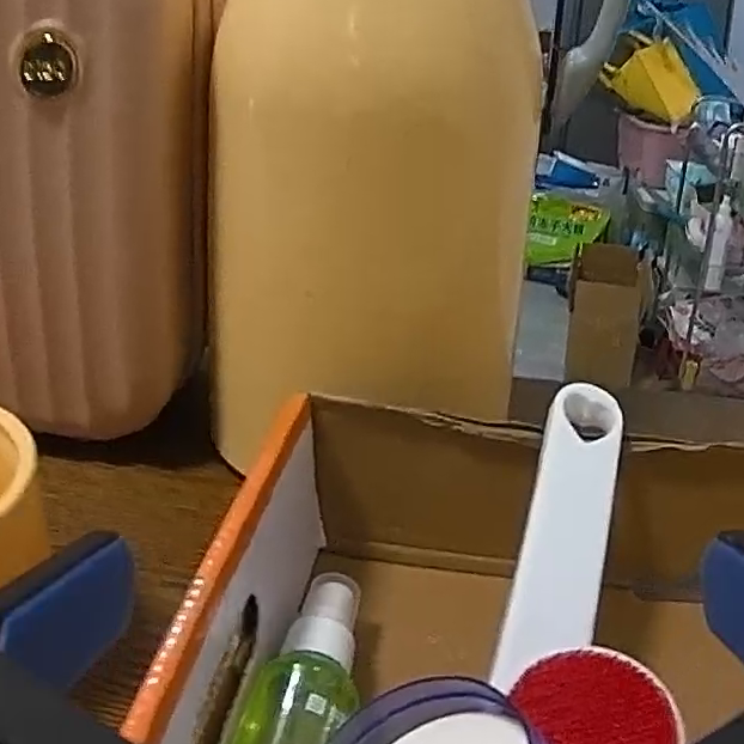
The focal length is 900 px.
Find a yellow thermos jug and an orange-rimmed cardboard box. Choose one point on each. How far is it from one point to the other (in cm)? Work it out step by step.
Yellow thermos jug: pixel (377, 119), depth ≈ 31.7 cm
Orange-rimmed cardboard box: pixel (413, 462), depth ≈ 32.0 cm
Gap in the image plane ≈ 12.4 cm
Depth gap = 32.0 - 31.7 = 0.3 cm
Distance = sqrt(gap in the image plane^2 + depth gap^2) = sqrt(12.4^2 + 0.3^2) = 12.4 cm
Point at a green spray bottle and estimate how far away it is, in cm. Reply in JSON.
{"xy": [299, 699], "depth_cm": 23.1}
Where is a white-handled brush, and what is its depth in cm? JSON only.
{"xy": [565, 526], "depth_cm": 26.0}
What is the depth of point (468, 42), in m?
0.319
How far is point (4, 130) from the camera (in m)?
0.319
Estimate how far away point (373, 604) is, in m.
0.314
